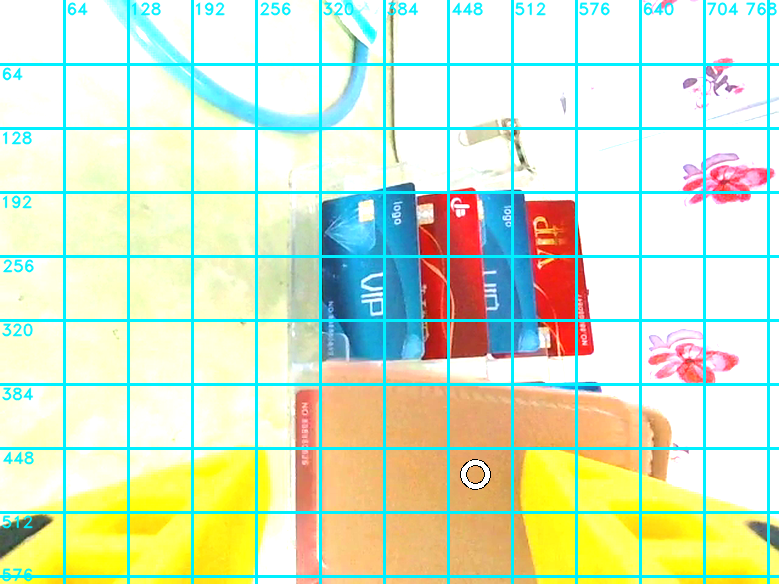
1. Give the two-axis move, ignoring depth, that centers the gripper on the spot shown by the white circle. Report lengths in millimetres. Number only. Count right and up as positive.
(17, -8)
